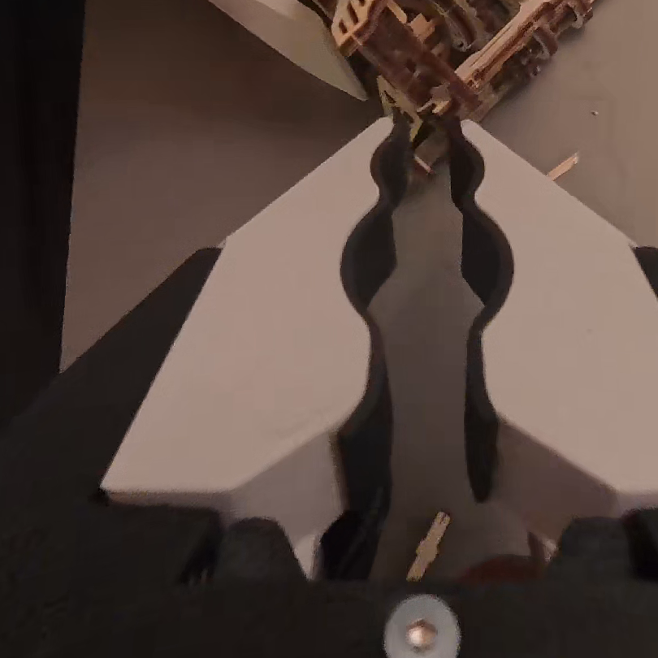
which of the surface at (475,341) and the surface at (426,364) does the camera see from farther away
(A) the surface at (475,341)
(B) the surface at (426,364)
Answer: B
which of the surface at (440,107) and the surface at (261,427) does the camera see from farther away
(A) the surface at (261,427)
(B) the surface at (440,107)
Answer: B
which of the surface at (175,64) and the surface at (318,45) does the camera see from farther away
(A) the surface at (318,45)
(B) the surface at (175,64)
Answer: B
What's the camera depth reading for the surface at (409,410)?
(A) 6.9 in
(B) 3.5 in
Answer: A
